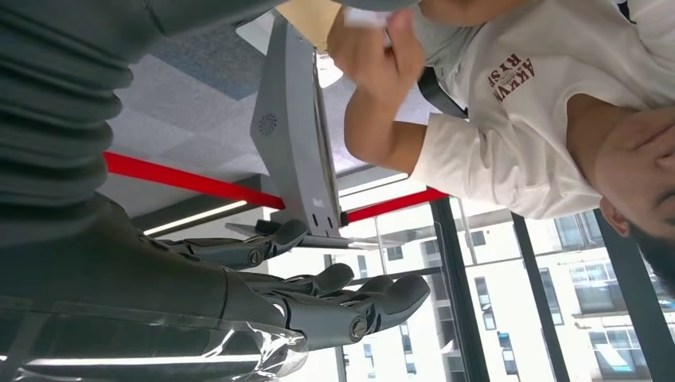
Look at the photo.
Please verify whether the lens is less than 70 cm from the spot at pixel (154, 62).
no
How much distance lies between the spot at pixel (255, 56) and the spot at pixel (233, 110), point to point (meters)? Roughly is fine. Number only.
0.47
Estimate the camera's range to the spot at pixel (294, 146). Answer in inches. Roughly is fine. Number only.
47
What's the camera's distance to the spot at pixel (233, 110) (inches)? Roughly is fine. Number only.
79
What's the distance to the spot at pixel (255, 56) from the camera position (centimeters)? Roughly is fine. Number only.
162
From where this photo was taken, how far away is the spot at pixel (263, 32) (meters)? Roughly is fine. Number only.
1.44
